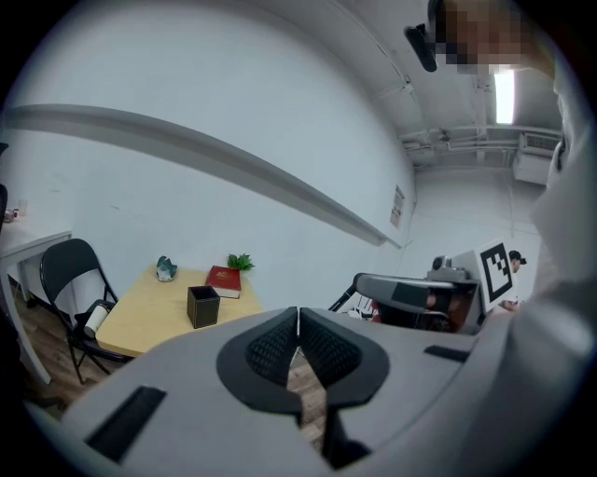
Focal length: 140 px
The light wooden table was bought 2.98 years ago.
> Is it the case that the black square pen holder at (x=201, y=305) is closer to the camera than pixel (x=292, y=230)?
Yes
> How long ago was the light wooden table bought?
The light wooden table was bought 2.98 years ago.
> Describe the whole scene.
A black two-fingered gripper is in the foreground of a wide-angle view of a white-walled room. Behind it, a light wooden table holds a few items, including a red book and a green plant, with a black folding chair beside it. On the right there is a black-and-white square marker, and a bright light is on the ceiling.
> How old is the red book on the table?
The photo doesn't show how old the red book is, so I can't tell.
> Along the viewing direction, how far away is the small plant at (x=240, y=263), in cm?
About 89.5 centimeters
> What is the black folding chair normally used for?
Sitting on
